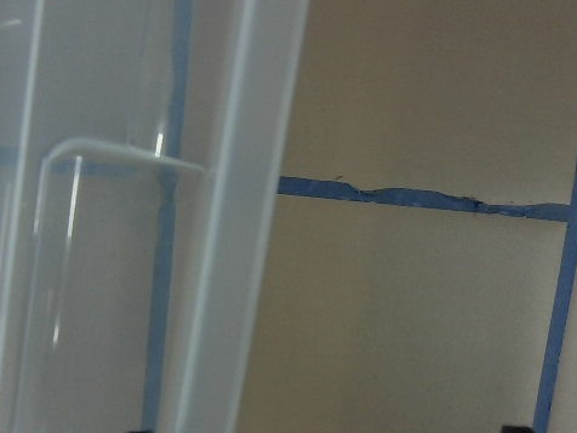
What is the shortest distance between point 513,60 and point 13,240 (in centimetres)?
30.1

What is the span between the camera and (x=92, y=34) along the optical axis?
12.10 inches

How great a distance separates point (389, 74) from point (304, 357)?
171 millimetres

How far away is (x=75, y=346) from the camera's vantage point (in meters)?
0.324

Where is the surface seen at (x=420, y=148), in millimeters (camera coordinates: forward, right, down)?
(324, 76, -39)

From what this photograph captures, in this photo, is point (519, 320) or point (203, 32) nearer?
point (203, 32)

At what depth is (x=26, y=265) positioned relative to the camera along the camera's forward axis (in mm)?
317

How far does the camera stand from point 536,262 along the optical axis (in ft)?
1.099

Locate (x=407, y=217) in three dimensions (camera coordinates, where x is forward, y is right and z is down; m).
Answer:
(0.328, 0.070, 0.001)

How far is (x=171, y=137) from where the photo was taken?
315mm

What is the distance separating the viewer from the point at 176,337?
32.7 cm

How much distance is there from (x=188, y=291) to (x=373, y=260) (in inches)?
4.33

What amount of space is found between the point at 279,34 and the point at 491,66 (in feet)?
0.399

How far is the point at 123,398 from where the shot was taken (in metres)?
0.329

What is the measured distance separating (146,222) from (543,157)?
0.766 feet

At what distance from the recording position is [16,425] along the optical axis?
12.85 inches

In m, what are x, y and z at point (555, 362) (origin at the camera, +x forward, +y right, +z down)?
(0.342, 0.165, 0.090)

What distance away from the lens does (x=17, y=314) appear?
32.0cm

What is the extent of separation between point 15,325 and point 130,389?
0.248ft
